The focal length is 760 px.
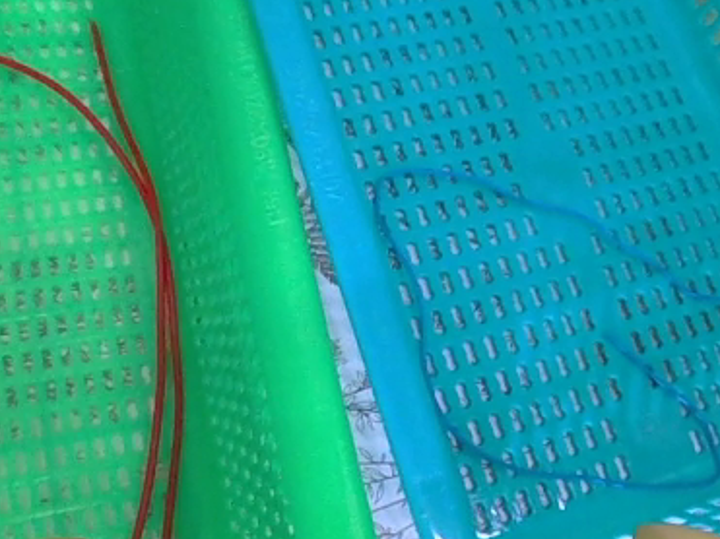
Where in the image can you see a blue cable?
(594, 330)

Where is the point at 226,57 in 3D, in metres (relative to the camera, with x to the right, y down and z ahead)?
(-0.038, -0.061, 0.217)

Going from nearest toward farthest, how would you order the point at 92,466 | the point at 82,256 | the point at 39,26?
the point at 92,466
the point at 82,256
the point at 39,26

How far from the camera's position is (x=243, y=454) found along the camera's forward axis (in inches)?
8.97

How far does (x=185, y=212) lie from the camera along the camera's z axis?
0.875 feet

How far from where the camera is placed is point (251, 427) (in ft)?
0.709

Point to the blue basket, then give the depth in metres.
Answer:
(360,216), 0.199 metres

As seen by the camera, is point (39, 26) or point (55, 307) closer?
point (55, 307)

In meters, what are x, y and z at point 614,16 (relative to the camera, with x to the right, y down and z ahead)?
(0.124, -0.123, 0.373)

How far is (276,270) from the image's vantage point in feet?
0.653

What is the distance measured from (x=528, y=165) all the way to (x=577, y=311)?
68 millimetres

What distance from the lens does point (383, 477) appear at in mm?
283

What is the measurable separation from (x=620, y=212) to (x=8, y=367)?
26.0 cm

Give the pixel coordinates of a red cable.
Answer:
(158, 412)

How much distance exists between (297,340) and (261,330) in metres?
0.012

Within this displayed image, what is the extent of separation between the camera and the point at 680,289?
1.083 feet

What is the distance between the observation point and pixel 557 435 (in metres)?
0.298

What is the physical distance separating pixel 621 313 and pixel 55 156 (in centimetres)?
24.3

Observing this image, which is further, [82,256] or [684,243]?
[684,243]

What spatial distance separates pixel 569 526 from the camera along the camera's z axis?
28.5 centimetres
